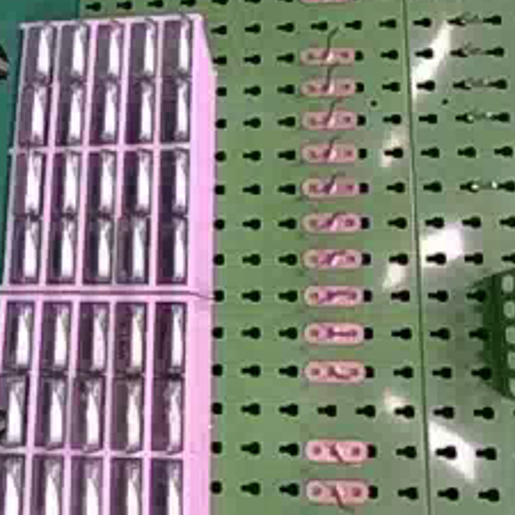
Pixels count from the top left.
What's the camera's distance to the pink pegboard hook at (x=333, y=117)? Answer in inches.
approximately 27.7 inches
